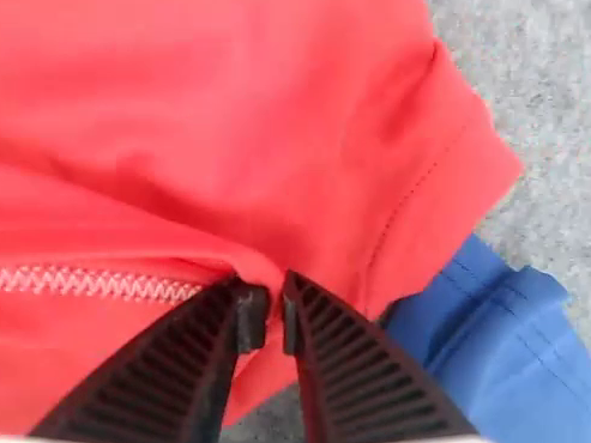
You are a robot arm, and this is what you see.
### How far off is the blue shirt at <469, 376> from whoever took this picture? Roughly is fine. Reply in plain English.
The range from the camera to the blue shirt at <469, 376> is 17 centimeters.

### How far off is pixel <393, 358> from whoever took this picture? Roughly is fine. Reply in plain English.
The range from the camera to pixel <393, 358> is 10 centimeters.

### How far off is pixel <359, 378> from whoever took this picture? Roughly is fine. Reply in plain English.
The range from the camera to pixel <359, 378> is 9 centimeters.

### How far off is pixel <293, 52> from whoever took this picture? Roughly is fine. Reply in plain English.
The range from the camera to pixel <293, 52> is 14 centimeters.

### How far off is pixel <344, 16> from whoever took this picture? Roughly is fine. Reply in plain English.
The range from the camera to pixel <344, 16> is 15 centimeters.

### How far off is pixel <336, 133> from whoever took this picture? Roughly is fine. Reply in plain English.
The range from the camera to pixel <336, 133> is 15 centimeters.

